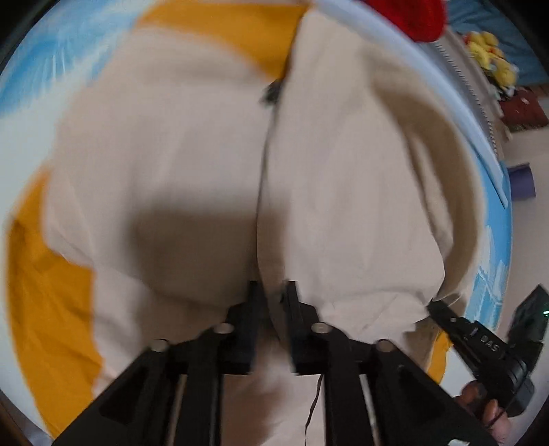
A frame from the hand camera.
Operator: Can you tell me whether the surface at x=399, y=196 or the surface at x=119, y=191 is closer to the camera?
Robot: the surface at x=119, y=191
Operator: Which of the surface at x=278, y=227 and the surface at x=383, y=229 is at the front, depth-wise?
Robot: the surface at x=278, y=227
Operator: In this photo, does the surface at x=193, y=281 lie less than 10 centimetres from the point the shot was taken from?
Robot: nope
Operator: I want to know how far the surface at x=316, y=212 is from the camera.
Robot: roughly 15.0 centimetres
Operator: Tell me how far into the scene the surface at x=217, y=319 sits, measured from the camera.
Robot: roughly 13.2 centimetres
